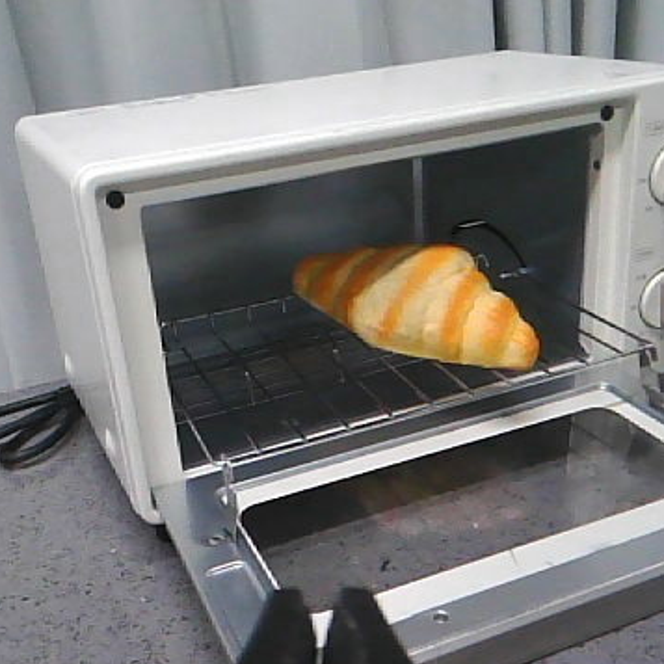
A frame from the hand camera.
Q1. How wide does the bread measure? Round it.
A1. 6 cm

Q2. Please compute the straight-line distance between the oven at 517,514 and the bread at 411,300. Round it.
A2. 13 cm

